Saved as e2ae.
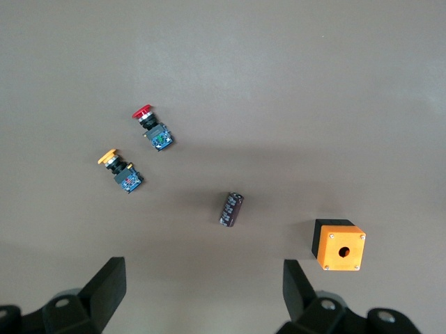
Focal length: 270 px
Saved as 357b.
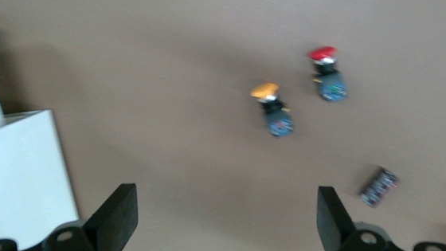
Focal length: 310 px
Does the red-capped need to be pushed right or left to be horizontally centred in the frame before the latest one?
right

